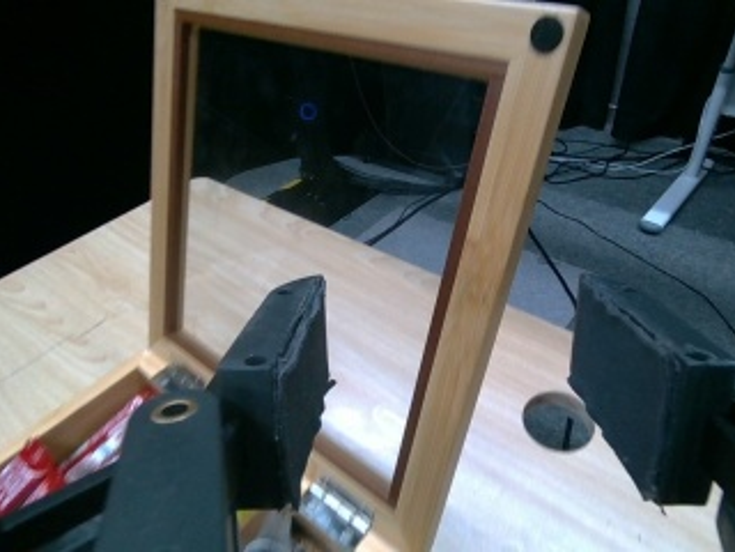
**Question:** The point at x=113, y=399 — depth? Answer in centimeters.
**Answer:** 32.9 centimeters from the camera.

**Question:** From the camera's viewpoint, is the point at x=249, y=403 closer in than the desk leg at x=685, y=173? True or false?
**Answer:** true

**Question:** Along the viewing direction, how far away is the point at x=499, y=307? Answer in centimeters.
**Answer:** 18.0 centimeters.

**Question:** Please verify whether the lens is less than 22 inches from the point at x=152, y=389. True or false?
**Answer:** true

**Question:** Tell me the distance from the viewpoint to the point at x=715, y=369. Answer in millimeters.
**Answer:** The point at x=715, y=369 sits about 64 millimeters away.

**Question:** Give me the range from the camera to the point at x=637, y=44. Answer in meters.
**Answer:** The depth is 1.672 meters.

